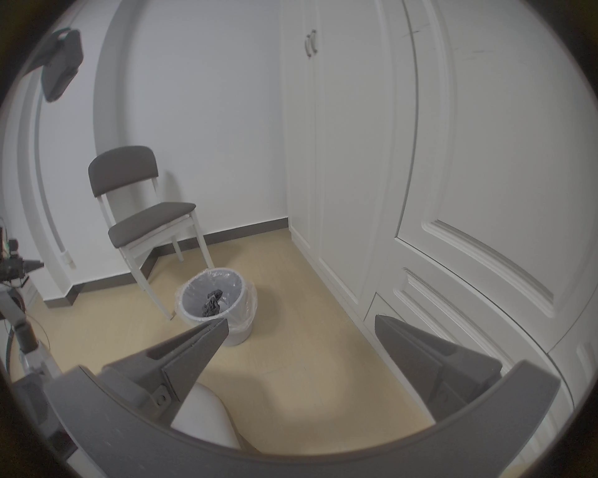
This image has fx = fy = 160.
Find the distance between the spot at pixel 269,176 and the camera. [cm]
Approximately 111.7 cm.
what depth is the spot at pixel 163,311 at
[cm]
Approximately 56.2 cm.
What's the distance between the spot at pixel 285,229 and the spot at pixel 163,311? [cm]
Approximately 103.3 cm.
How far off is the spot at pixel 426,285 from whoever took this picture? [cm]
Approximately 27.3 cm.
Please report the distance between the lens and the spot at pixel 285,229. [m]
Approximately 1.360 m.
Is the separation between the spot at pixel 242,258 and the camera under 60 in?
Yes.
